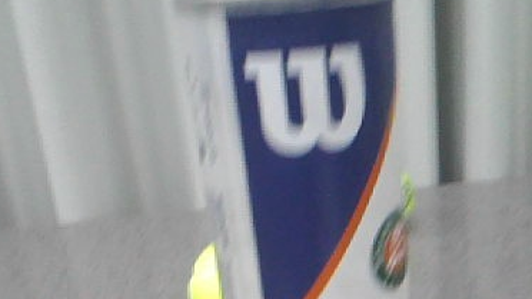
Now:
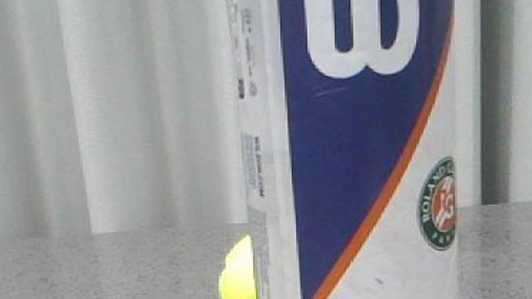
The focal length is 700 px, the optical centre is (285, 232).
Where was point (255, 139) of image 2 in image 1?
[218, 195]
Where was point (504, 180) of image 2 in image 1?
[460, 158]
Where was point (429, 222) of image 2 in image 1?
[381, 268]
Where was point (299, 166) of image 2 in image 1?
[261, 223]
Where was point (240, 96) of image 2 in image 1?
[202, 157]
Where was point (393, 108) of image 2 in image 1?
[346, 170]
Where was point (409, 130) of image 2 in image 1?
[361, 189]
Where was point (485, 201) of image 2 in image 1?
[442, 179]
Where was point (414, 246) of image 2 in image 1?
[368, 290]
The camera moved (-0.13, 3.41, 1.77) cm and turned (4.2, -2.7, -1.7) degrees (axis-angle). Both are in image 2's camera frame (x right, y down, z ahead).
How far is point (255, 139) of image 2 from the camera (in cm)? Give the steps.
In image 1: (218, 195)
Lens distortion: small
Without the rotation = (218, 195) rotated by (-4.2, 2.7, 1.7) degrees = (252, 245)
Shift in y = 245 − 139 = 106 px
Pixels from centre = 245 − 232 = 13 px
Depth = (focal length × move down − pixels from centre × move ahead) ÷ shift = (700 × 3.41 − 13 × 1.77) ÷ 106 = (2387 − 23.01) ÷ 106 = 2363.99 ÷ 106 = 22.3 cm
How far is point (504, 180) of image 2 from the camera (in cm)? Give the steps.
In image 1: (460, 158)
Lens distortion: small
Without the rotation = (460, 158) rotated by (-4.2, 2.7, 1.7) degrees = (496, 215)
Shift in y = 215 − 180 = 35 px
Pixels from centre = 215 − 232 = -17 px
Depth = (focal length × move down − pixels from centre × move ahead) ÷ shift = (700 × 3.41 − (-17) × 1.77) ÷ 35 = (2387 − (-30.09)) ÷ 35 = 2417.09 ÷ 35 = 69.1 cm
